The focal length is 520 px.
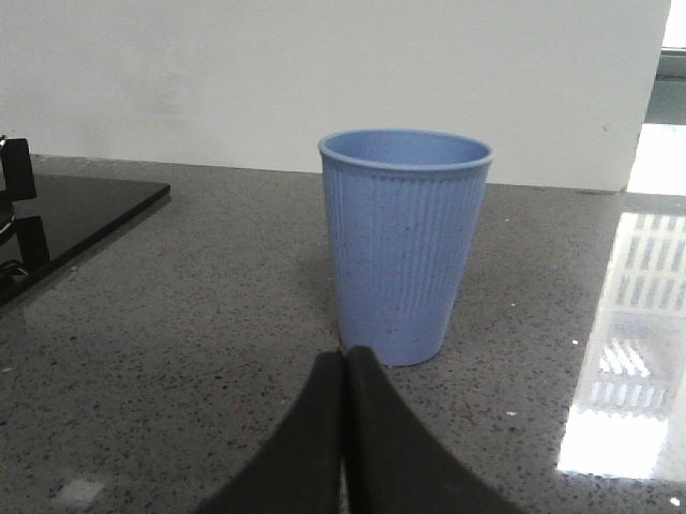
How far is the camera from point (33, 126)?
618 millimetres

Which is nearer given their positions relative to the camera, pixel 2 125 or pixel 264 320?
pixel 264 320

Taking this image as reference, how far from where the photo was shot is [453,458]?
7.4cm

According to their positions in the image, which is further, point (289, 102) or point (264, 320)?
point (289, 102)

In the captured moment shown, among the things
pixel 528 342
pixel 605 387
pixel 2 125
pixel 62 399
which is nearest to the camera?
pixel 62 399

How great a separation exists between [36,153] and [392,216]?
0.569 m

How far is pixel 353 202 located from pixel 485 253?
8.18 inches

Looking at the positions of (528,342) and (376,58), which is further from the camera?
(376,58)

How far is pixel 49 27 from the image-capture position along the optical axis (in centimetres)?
57.2

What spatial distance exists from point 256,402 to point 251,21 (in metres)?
0.436

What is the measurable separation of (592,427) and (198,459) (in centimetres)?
16.7

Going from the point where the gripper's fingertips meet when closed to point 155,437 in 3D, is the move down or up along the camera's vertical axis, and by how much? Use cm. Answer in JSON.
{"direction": "down", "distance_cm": 4.6}

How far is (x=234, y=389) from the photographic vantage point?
0.800 feet

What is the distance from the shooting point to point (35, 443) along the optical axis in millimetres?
211

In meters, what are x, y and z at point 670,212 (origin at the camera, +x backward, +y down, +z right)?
(-0.495, -0.032, 0.302)

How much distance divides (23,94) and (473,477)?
692mm

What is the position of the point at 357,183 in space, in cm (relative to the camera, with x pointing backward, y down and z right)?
(-22.2, -2.7, 0.4)

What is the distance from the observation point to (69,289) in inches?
12.89

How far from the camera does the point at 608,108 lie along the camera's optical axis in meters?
0.523

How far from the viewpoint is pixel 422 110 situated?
1.806 ft

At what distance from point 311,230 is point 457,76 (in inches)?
9.18

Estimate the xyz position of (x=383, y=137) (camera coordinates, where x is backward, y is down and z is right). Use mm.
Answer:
(-284, -59, 19)

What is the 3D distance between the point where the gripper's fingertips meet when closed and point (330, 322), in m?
0.184

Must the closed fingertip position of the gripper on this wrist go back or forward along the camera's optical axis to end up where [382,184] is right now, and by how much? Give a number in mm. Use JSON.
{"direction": "forward", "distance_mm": 100}

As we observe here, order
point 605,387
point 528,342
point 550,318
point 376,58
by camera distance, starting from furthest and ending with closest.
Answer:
point 376,58
point 550,318
point 528,342
point 605,387

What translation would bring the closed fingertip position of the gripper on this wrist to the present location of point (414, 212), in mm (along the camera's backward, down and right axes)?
(-104, -46, 28)

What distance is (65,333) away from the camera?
283mm
